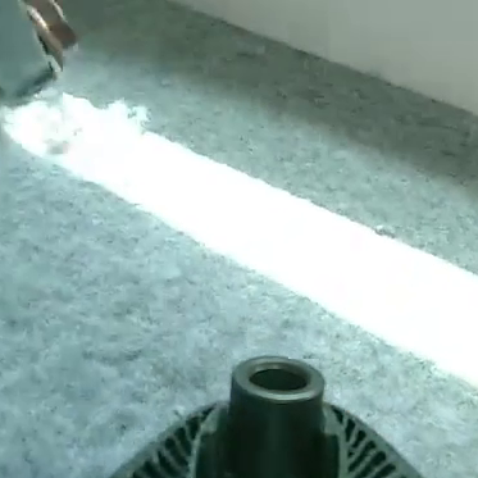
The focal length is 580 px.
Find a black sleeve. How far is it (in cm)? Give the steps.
Location: (273, 424)
Opposite edges: (218, 450), (323, 452)
Size in pixels = √((323 − 218)² + (452 − 450)²) = 105 px
Real size ≈ 2.1 cm
Depth = focal length × real size / size in pixels = 580 × 2.1 / 105 = 11.6 cm
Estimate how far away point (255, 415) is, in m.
0.112
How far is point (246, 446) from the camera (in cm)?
11.5
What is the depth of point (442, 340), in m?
0.270
